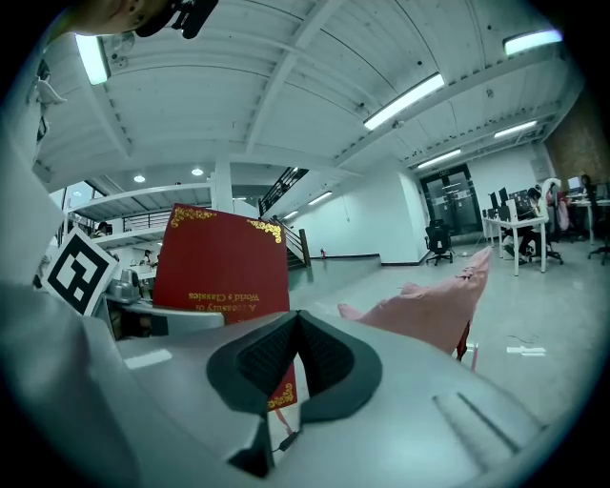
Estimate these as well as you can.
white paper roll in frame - No.
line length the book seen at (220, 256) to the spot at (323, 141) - 3.1 m.
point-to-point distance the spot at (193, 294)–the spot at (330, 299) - 2.6 m.
